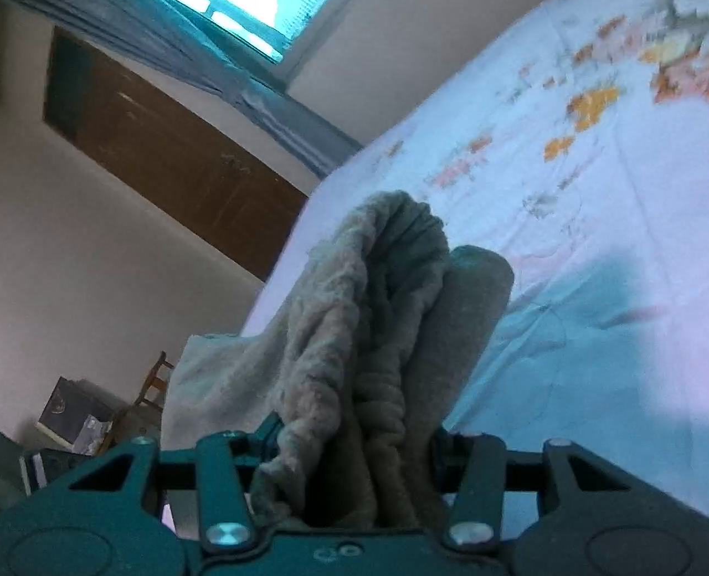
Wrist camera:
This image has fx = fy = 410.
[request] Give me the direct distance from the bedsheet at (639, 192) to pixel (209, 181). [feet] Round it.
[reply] 7 feet.
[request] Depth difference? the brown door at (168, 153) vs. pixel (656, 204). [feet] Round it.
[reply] 6 feet.
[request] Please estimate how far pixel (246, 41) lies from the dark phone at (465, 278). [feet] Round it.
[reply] No dark phone in view, so I can't say.
